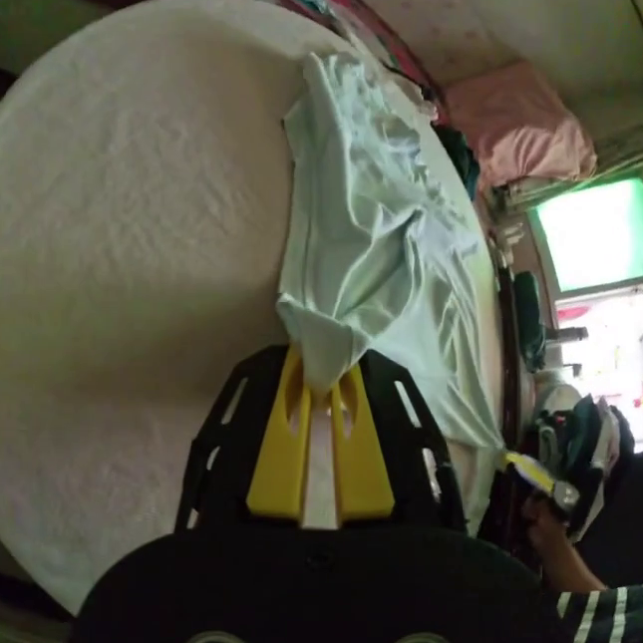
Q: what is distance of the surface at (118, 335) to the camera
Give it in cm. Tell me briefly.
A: In camera coordinates, the surface at (118, 335) has a depth of 10.6 cm.
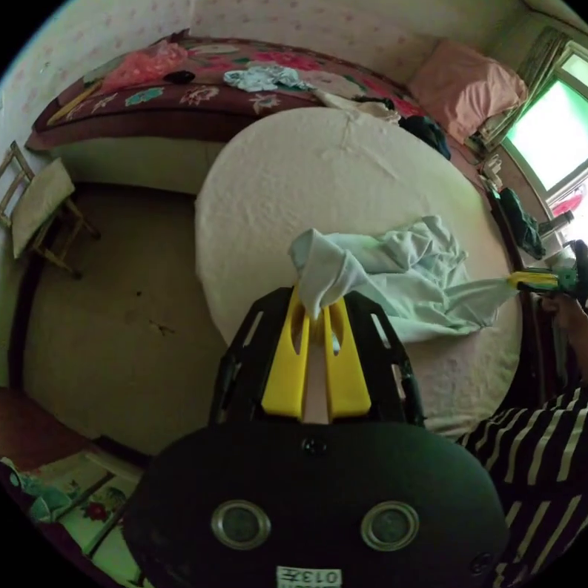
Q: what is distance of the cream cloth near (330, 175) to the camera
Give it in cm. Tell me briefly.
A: In camera coordinates, the cream cloth near (330, 175) has a depth of 35.0 cm.
